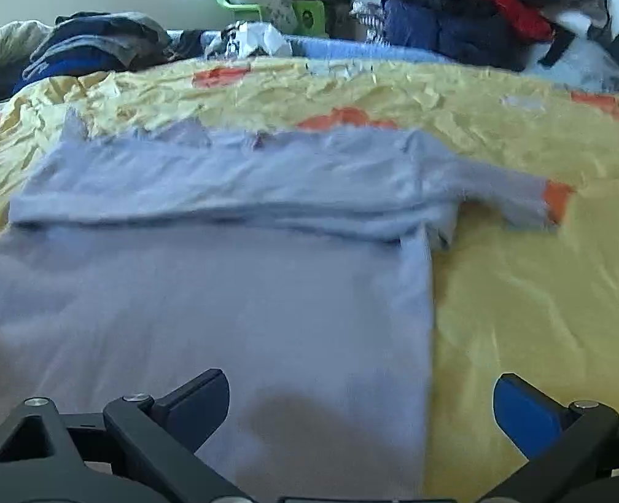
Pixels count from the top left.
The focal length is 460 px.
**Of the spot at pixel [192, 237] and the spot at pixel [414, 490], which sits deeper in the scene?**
The spot at pixel [192, 237]

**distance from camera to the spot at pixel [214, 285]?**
228 mm

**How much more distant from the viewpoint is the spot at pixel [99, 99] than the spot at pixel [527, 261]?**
375 mm

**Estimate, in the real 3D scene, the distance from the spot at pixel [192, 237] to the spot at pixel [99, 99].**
480 mm

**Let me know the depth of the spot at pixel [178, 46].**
1189 mm

